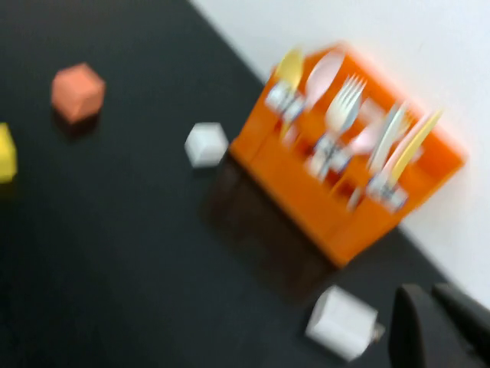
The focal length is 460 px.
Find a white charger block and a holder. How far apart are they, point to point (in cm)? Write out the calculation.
White charger block: at (341, 324), depth ≈ 45.3 cm
Holder: at (337, 208), depth ≈ 49.5 cm
Gap across the image ≈ 11.2 cm
Depth gap = 49.5 − 45.3 = 4.2 cm
Distance = √(gap across the image² + depth gap²) = √(11.2² + 4.2²) = 12.0 cm
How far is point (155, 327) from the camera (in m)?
0.41
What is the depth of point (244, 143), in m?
0.55
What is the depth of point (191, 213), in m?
0.49
